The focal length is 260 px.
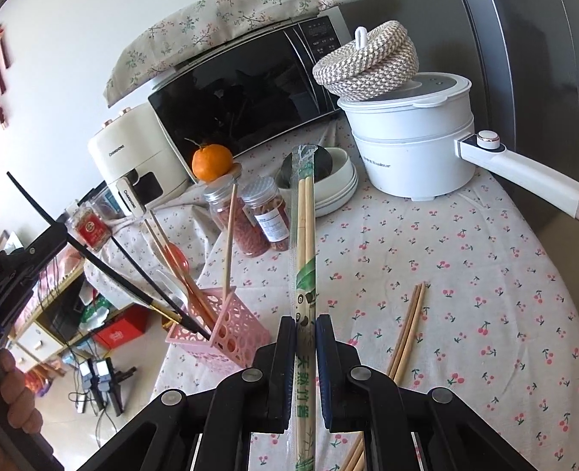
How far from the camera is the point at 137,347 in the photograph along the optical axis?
90.4cm

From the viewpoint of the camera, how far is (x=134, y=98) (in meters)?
0.713

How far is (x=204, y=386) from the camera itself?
30.7 cm

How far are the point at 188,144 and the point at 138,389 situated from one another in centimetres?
84.9

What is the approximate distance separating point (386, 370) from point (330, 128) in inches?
22.79

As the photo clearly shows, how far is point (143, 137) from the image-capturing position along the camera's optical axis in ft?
1.904

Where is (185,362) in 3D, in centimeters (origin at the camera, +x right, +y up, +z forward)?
(-16.4, -19.2, 35.0)

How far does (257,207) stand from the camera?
40.3 cm

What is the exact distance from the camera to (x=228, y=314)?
26.9 centimetres

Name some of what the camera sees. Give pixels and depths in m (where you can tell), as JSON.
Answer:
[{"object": "black chopstick", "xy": [92, 257]}, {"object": "cherry-print tablecloth", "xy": [477, 281], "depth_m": 0.257}, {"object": "white electric pot", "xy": [412, 144], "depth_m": 0.333}, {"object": "pink basket", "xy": [220, 333], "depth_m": 0.255}, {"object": "bowl", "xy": [339, 182], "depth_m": 0.439}]

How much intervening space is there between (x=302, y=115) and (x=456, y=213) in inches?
16.03

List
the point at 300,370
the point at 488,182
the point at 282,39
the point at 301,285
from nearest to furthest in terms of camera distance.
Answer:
the point at 300,370, the point at 301,285, the point at 488,182, the point at 282,39

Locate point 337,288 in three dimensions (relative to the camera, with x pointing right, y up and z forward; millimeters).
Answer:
(65, -71, 348)

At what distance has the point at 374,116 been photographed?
0.335 meters

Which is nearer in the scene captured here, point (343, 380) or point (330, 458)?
point (343, 380)

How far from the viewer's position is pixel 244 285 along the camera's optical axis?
0.429 metres

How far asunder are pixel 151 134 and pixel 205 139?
0.184m

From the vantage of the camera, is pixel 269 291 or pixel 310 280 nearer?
pixel 310 280
